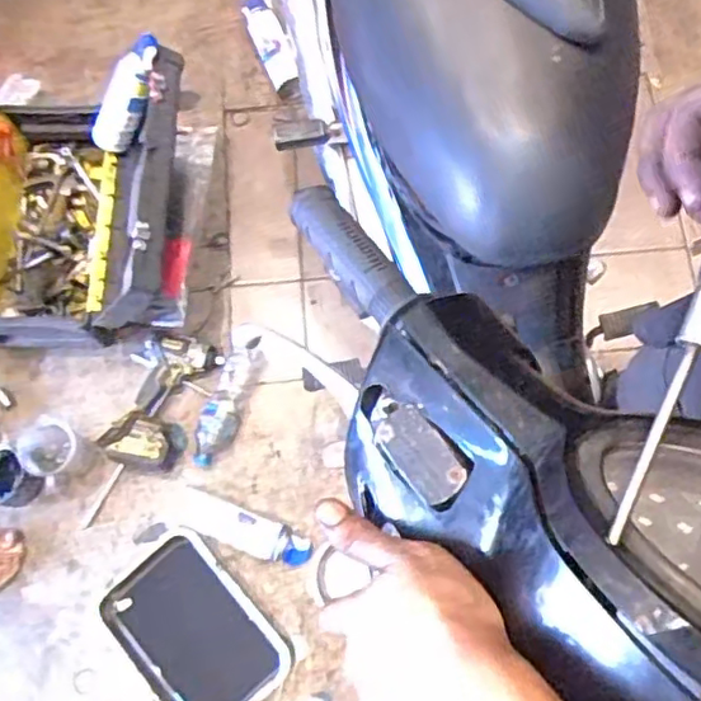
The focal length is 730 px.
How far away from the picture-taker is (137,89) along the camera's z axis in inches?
52.70

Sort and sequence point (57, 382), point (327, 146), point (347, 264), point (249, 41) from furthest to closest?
point (249, 41), point (57, 382), point (327, 146), point (347, 264)

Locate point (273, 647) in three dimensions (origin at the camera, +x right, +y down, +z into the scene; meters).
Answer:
(-0.134, 0.521, 1.298)

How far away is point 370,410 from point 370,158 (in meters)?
0.54

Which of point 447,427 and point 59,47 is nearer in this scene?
point 447,427

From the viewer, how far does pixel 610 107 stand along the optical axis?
0.64 m

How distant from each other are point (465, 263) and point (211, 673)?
35.18 inches

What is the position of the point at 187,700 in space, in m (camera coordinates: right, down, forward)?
(-0.278, 0.599, 1.274)

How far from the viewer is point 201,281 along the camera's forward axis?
1.52m

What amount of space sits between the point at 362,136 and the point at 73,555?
39.03 inches

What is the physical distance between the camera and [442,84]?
619 millimetres

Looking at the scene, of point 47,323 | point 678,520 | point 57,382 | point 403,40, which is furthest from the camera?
point 57,382

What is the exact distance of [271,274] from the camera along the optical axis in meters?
1.52

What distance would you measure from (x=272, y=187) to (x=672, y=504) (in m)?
1.36

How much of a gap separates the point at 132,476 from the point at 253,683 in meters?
0.44

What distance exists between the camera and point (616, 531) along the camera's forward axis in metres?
0.29

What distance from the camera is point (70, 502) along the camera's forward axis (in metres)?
1.43

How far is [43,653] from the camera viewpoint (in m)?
1.33

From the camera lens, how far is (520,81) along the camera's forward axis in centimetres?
62.2

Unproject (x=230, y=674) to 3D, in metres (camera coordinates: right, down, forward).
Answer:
(-0.207, 0.563, 1.288)

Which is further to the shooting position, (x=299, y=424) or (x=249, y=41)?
(x=249, y=41)

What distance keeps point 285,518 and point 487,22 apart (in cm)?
97.1

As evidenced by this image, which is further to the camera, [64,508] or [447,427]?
[64,508]
